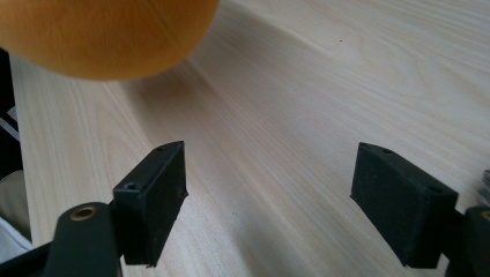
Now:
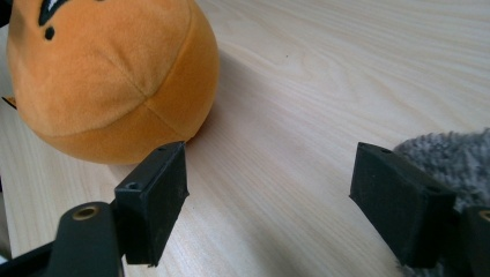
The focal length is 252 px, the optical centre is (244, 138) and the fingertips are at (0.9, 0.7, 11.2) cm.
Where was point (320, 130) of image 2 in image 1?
[385, 132]
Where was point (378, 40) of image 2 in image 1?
[457, 25]
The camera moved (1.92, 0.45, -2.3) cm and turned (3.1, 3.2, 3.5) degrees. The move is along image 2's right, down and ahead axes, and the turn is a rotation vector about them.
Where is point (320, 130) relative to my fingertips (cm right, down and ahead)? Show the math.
In image 1: (385, 132)
Lens distortion: small
Corrected for the turn = (385, 132) rotated by (-3.1, -3.2, -3.5) degrees = (367, 138)
Shift in x = 367 - 320 = 47 px
Pixels from centre = 367 - 244 = 123 px
Depth = (focal length × move right - pixels from centre × move ahead) / shift = (252 × 1.92 - 123 × (-2.3)) / 47 = (483.84 - (-282.9)) / 47 = 766.74 / 47 = 16.3 cm
Right of the camera = (x - centre x) × depth / focal length = (320 - 244) × 16.3 / 252 = 4.9 cm
Down from the camera = (y - centre y) × depth / focal length = (130 - 138) × 16.3 / 252 = -0.5 cm
Offset = (right, down, depth) - fingertips = (4.9, -0.5, 16.3) - (0.9, 0.7, 11.2) = (4.0, -1.2, 5.1) cm
Would the fingertips close on that exact spot? no
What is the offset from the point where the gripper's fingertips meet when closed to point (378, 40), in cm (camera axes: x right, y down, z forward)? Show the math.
In image 1: (457, 25)
Lens distortion: small
Corrected for the turn = (457, 25) rotated by (-3.1, -3.2, -3.5) degrees = (423, 34)
Shift in x = 423 - 378 = 45 px
Pixels from centre = 423 - 244 = 179 px
Depth = (focal length × move right - pixels from centre × move ahead) / shift = (252 × 1.92 - 179 × (-2.3)) / 45 = (483.84 - (-411.7)) / 45 = 895.54 / 45 = 19.9 cm
Right of the camera = (x - centre x) × depth / focal length = (378 - 244) × 19.9 / 252 = 10.6 cm
Down from the camera = (y - centre y) × depth / focal length = (40 - 138) × 19.9 / 252 = -7.7 cm
Offset = (right, down, depth) - fingertips = (10.6, -7.7, 19.9) - (0.9, 0.7, 11.2) = (9.7, -8.4, 8.7) cm
Would the fingertips close on that exact spot? no
